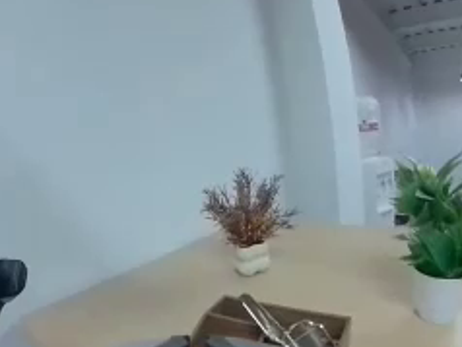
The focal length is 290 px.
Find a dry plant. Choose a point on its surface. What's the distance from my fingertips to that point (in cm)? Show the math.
Where the fingertips would meet: at (178, 330), depth ~ 10.7 cm
Dry plant: at (251, 216), depth ~ 70.8 cm
Forward = object depth - fingertip depth = 70.8 - 10.7 = 60.1 cm
Right of the fingertips ~ 14.1 cm
Down from the fingertips ~ 0.4 cm
Distance = sqrt(forward**2 + right**2 + down**2) = sqrt(60.1**2 + 14.1**2 + 0.4**2) = 61.7 cm
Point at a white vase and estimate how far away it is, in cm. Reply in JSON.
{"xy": [437, 299], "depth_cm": 38.3}
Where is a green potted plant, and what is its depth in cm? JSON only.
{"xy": [445, 252], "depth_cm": 36.9}
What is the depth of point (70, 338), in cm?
57.5
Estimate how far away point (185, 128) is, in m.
1.085
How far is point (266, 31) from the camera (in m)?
1.455
